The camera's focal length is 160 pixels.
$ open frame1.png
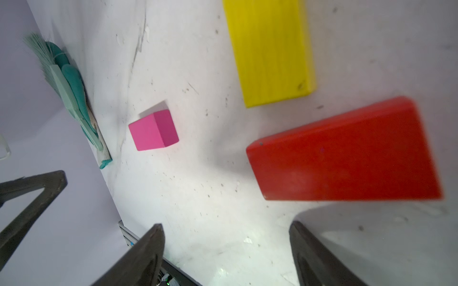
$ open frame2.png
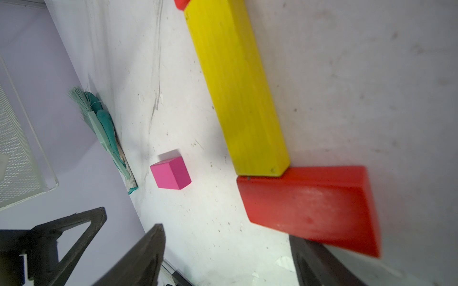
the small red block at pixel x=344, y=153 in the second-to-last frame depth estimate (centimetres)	6
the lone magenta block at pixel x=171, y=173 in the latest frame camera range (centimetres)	16
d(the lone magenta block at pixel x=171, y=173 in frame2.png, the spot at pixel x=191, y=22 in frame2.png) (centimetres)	12
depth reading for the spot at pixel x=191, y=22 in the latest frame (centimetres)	8
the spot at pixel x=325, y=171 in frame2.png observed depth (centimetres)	7
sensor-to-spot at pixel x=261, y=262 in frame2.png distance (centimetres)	13
